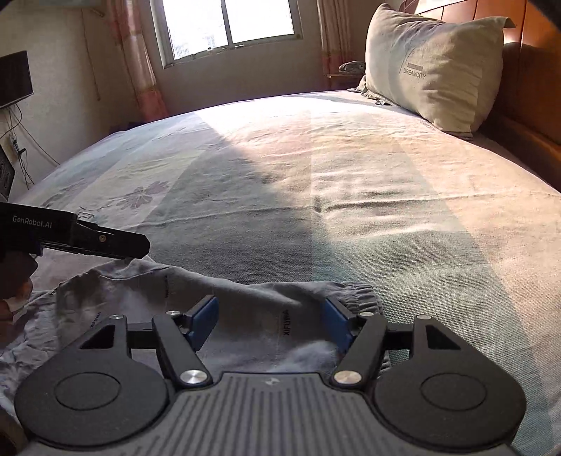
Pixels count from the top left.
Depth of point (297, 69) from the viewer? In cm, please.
202.5 cm
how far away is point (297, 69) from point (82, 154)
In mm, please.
1919 mm
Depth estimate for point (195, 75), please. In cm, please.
213.8 cm
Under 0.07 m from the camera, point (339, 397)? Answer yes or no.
yes
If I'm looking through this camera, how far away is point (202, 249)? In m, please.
0.273 m
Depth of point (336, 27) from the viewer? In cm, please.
163.9 cm
